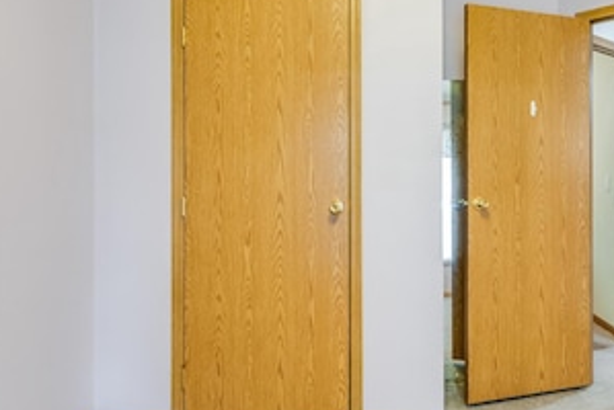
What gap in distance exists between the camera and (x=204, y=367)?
271 cm

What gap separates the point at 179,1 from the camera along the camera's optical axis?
272 centimetres

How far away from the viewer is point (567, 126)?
2.88m

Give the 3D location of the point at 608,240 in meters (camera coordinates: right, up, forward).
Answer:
(2.08, -0.25, 3.90)

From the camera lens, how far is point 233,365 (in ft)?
8.83

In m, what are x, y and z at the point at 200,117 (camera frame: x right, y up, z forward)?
(-0.44, 0.37, 2.70)

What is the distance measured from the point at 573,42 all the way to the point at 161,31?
1.97 m

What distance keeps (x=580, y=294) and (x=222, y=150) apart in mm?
1862

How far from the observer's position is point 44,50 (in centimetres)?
245

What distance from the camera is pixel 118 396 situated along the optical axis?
2781 mm

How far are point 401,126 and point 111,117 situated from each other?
1.25 meters

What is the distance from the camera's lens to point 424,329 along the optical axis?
258 centimetres

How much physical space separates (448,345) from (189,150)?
6.48ft

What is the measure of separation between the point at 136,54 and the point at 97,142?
16.4 inches

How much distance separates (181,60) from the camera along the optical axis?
8.91 ft

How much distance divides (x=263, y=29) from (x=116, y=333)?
1.46 meters

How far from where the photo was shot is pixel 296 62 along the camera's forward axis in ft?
8.63

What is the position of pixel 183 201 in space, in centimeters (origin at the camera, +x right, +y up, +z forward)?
(-51, 1, 272)
